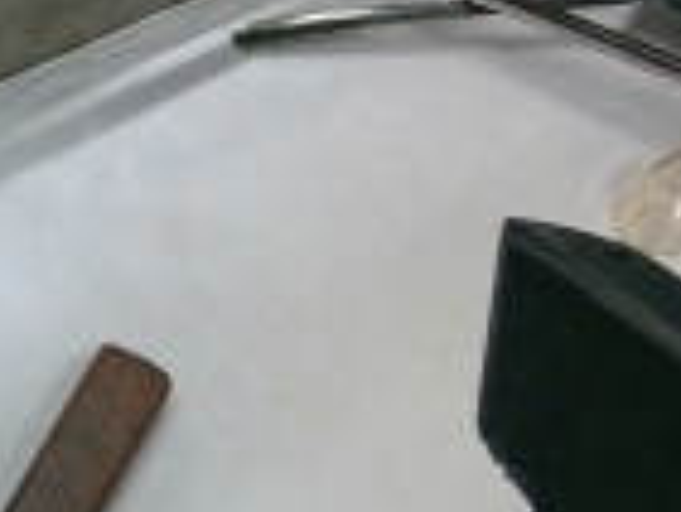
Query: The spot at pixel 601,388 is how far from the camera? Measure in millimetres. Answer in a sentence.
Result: It's roughly 91 mm from the lens.
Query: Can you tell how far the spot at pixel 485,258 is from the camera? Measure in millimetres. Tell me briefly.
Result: 271 mm, roughly.
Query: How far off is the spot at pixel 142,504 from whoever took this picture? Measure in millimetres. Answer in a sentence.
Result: Its depth is about 196 mm.
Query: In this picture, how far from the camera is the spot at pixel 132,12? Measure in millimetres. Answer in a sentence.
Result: Its depth is about 264 mm.
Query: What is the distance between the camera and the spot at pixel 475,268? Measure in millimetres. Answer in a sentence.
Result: I'd say 267 mm.
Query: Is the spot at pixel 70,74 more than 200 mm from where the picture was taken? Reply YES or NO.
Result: YES.
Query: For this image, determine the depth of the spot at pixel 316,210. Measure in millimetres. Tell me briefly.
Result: Somewhere near 259 mm.
